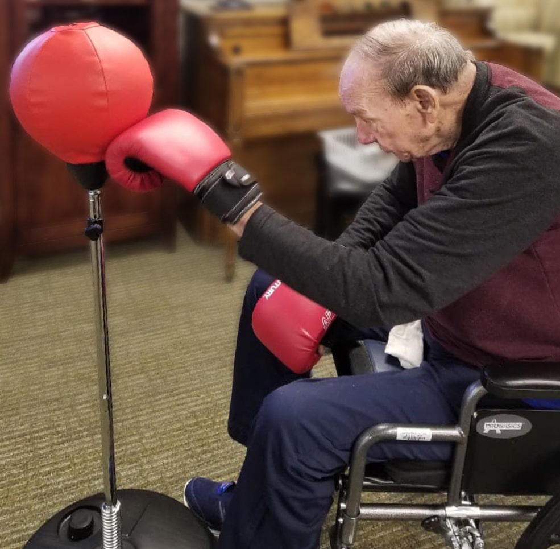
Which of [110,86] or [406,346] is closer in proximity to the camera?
[110,86]

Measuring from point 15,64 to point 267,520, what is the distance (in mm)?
803

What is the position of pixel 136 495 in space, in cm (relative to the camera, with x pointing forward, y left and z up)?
(149, 30, -47)

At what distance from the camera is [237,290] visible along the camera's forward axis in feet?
8.33

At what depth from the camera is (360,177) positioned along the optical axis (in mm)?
2430

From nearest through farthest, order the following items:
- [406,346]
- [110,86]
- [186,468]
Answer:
[110,86], [406,346], [186,468]

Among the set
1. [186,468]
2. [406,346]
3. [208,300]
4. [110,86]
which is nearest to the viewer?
[110,86]

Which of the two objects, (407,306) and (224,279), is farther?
(224,279)

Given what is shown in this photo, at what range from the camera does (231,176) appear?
3.23 ft

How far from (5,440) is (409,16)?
84.1 inches

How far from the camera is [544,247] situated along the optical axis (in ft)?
3.52

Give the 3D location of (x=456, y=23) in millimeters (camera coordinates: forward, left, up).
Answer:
(2857, -718, 1024)

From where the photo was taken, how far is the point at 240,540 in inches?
46.1

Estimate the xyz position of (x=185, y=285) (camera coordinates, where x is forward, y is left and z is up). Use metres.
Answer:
(2.55, 0.35, -0.04)

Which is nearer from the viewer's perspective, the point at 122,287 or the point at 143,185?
the point at 143,185

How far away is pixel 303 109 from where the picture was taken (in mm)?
2457

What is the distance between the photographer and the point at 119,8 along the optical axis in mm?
2482

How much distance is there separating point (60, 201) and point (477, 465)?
188cm

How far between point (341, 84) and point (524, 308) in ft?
1.49

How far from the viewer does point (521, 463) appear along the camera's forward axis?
3.60 feet

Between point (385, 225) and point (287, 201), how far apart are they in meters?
1.55

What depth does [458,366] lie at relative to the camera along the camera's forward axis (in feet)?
3.93

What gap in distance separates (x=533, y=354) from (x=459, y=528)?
35 cm
